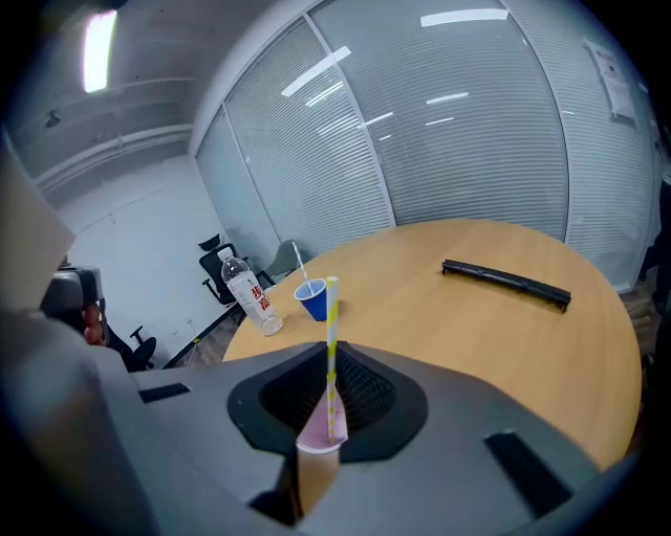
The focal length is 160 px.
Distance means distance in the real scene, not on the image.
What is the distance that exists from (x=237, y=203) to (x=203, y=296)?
4.872ft

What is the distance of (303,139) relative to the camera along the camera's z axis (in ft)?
3.000

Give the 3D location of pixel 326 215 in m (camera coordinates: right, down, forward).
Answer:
(-0.072, -0.368, 1.150)

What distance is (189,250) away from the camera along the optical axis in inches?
70.43

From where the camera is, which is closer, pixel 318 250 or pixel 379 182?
pixel 379 182

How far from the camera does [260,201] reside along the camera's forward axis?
55.94 inches

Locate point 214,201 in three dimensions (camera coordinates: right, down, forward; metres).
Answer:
(-1.801, -0.929, 1.906)

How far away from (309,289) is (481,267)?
0.376 metres

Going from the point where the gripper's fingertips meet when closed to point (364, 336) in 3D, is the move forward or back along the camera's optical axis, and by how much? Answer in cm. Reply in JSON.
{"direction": "forward", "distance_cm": 16.4}

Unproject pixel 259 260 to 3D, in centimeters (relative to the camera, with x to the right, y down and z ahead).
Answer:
(-102.8, -5.4, 199.5)

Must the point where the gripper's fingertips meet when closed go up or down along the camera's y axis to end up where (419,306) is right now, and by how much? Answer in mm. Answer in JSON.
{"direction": "down", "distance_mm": 29}

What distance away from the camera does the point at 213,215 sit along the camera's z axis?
2034 millimetres

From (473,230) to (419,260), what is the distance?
0.897 feet

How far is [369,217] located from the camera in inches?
39.45

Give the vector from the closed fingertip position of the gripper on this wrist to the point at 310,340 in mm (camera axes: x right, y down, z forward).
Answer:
(-45, 105, 197)

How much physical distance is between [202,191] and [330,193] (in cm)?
226.1

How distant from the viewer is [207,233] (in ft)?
6.513

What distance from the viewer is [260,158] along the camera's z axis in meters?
1.155

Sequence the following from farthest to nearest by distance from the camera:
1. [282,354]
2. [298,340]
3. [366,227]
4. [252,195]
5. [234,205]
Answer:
1. [234,205]
2. [252,195]
3. [366,227]
4. [298,340]
5. [282,354]

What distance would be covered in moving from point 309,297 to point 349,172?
0.892 metres

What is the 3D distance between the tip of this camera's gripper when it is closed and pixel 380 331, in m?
0.195

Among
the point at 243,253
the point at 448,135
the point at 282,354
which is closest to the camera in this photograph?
the point at 282,354

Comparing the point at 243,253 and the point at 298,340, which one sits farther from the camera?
the point at 243,253

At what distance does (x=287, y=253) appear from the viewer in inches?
55.92

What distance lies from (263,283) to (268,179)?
1.097 metres

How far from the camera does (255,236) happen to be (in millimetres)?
1760

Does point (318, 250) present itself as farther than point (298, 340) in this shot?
Yes
